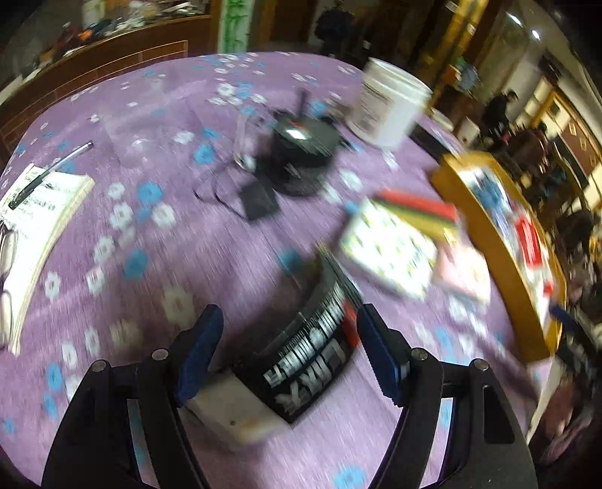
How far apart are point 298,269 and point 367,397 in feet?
0.32

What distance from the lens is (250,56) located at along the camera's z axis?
0.36m

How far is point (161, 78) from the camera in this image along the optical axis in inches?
10.17

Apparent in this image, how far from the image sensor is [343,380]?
0.391 ft

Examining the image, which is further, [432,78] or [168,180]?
[432,78]

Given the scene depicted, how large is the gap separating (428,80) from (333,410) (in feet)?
7.03

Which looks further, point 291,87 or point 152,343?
point 291,87

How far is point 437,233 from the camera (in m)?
0.16

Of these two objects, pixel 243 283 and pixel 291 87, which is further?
pixel 291 87

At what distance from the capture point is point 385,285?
0.467ft

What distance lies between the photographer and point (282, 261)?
15.1 cm

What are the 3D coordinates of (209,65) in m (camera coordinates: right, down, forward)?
(-0.145, -0.329, 0.306)

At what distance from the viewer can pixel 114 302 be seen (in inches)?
4.39

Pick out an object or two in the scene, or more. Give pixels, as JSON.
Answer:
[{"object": "pen", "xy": [31, 186]}]

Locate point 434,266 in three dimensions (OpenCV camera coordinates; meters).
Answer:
(0.112, 0.015, 0.154)

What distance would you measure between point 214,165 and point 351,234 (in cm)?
12.5

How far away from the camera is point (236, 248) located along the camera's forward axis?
14.9 centimetres

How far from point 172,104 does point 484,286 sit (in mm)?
394
